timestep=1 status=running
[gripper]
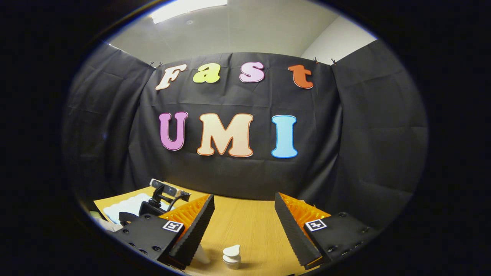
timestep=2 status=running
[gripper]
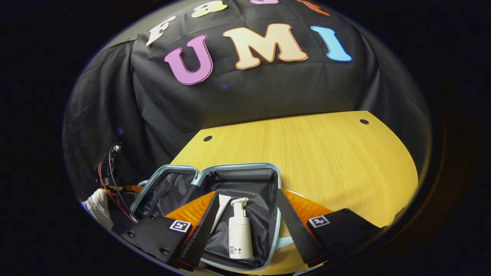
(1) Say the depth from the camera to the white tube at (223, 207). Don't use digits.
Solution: Twenty-seven centimetres
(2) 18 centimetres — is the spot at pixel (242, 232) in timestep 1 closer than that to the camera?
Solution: No
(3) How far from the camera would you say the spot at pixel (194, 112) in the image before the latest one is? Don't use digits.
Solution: Eighty-one centimetres
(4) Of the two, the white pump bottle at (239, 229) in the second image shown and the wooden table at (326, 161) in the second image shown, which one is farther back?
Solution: The wooden table
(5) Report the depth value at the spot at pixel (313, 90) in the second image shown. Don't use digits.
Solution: Fifty-two centimetres
